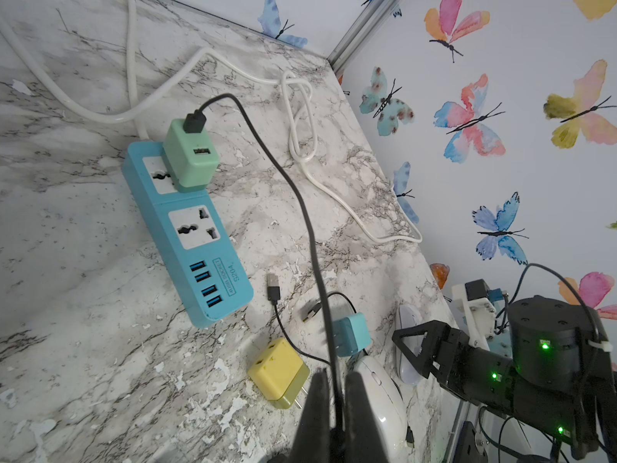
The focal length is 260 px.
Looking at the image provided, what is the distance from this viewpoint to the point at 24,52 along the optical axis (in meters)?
0.235

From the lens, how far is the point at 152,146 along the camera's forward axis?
24.3 centimetres

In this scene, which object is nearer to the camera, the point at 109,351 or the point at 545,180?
the point at 109,351

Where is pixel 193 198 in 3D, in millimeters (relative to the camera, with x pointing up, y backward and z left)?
(28, -249, 105)

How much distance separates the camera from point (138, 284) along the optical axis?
22.6 centimetres

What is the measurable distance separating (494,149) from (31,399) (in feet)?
2.224

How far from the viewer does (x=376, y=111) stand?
0.635 metres

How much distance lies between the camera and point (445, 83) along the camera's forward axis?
0.525m

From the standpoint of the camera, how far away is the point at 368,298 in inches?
15.70

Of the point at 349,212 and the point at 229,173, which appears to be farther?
the point at 349,212

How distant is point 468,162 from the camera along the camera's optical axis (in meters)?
0.529

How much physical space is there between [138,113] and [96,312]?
16.7cm

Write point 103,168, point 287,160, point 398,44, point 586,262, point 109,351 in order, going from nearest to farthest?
point 109,351 < point 103,168 < point 287,160 < point 586,262 < point 398,44

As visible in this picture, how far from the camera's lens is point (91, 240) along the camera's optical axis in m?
0.218

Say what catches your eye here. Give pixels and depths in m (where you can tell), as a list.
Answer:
- black cable [297, 192]
- green adapter [191, 157]: 0.214 m

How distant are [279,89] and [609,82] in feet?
1.728

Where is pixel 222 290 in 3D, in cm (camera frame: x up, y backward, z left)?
(-4.9, -23.4, 7.4)

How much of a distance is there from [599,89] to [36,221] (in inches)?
28.18
